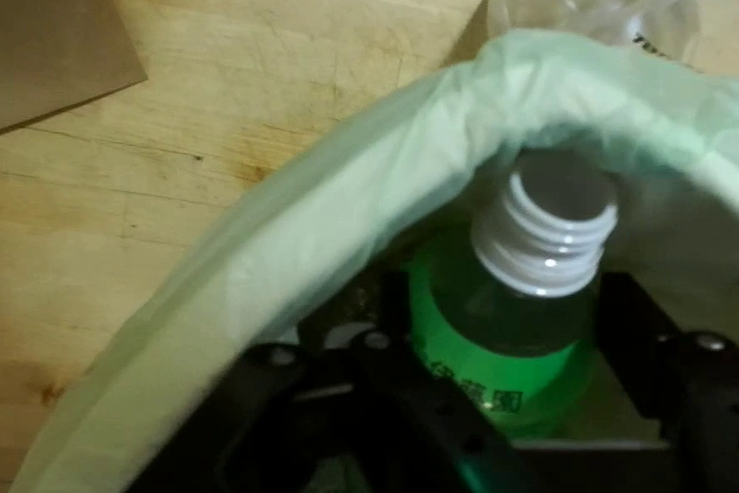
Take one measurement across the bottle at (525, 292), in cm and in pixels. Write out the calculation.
Physical size ≈ 4.6 cm
Opposite edges: (410, 272), (595, 304)
Apparent size = √((595 - 410)² + (304 - 272)²) = 188 px
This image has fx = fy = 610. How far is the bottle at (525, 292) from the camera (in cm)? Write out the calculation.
Distance = focal length × physical size / apparent size = 610 × 4.6 / 188 = 14.9 cm
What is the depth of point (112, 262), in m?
0.31
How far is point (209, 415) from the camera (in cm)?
10.0
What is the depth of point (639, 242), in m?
0.15
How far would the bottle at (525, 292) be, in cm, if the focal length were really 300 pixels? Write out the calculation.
Distance = focal length × physical size / apparent size = 300 × 4.6 / 188 = 7.3 cm
